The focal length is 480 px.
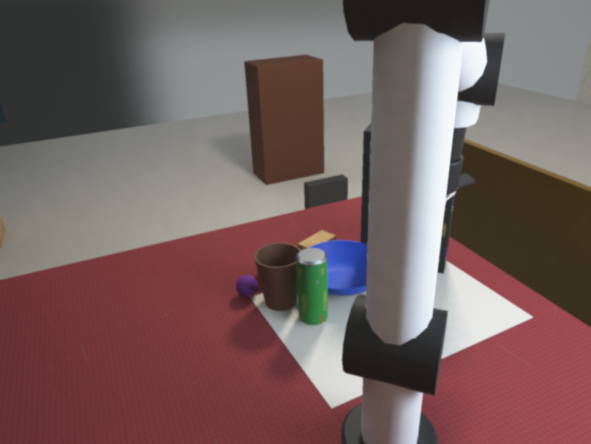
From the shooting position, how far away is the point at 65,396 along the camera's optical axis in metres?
0.74

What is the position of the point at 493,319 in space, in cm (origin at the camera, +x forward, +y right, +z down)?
(85.7, 35.0, 17.2)

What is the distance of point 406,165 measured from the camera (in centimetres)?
40.9

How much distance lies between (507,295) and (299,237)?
0.47 metres

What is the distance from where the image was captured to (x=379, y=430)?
572 millimetres

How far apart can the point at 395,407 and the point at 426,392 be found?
0.05 m

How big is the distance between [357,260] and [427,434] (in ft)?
1.47

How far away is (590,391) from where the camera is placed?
0.71 meters

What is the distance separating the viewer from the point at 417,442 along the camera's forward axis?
603 mm

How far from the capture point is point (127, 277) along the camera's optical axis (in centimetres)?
102.4

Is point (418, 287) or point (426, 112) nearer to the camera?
point (426, 112)

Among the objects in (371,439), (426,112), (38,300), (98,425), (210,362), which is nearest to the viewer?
(426,112)

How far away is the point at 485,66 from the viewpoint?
0.61m

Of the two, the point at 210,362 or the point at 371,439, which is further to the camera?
the point at 210,362

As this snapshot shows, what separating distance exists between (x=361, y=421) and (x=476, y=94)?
444 mm

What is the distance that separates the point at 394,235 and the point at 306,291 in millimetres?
399

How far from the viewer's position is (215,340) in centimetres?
83.6

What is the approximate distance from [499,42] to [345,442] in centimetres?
53.7

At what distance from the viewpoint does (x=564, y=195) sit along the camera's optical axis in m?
1.04

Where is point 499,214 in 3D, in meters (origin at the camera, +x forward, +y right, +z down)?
(1.218, 0.514, -0.020)

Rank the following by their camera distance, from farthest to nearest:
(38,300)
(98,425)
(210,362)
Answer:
(38,300), (210,362), (98,425)

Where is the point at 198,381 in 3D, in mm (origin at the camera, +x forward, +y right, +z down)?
(754, -151, 248)

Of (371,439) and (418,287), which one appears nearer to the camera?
(418,287)
